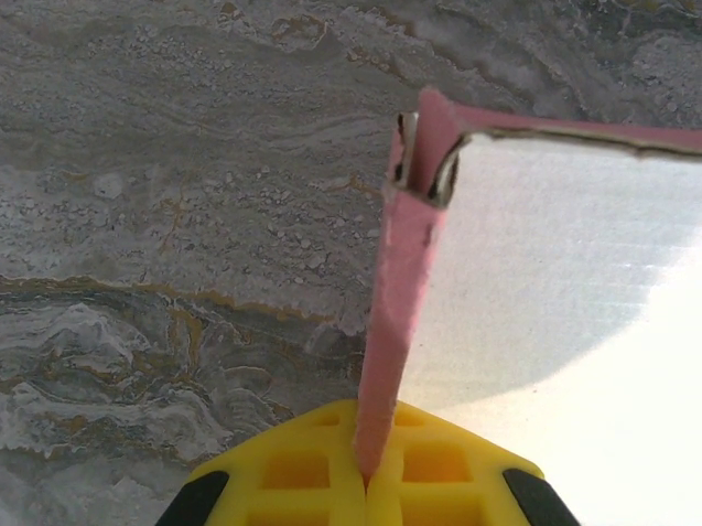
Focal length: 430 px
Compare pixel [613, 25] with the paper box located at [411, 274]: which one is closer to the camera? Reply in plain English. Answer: Looks like the paper box located at [411, 274].
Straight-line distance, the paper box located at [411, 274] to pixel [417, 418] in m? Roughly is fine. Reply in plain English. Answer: 0.04 m or so.
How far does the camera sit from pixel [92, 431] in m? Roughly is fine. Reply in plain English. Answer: I'd estimate 0.14 m.
